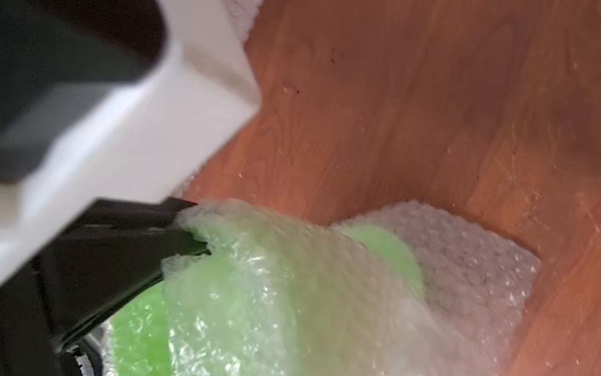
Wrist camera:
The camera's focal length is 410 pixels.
Input: Pixel x=304, y=47 and pixel x=504, y=129: which one is nearer to the camera?
Output: pixel x=504, y=129
Input: What's the distance to pixel x=536, y=375 from the camera position? In millimetres, please.
Output: 232
Input: What depth would a depth sensor at the camera report for pixel x=334, y=84? In millimetres, please.
Output: 304
Input: Pixel x=555, y=109 and pixel x=504, y=129: distance? In millimetres, please.
Output: 27
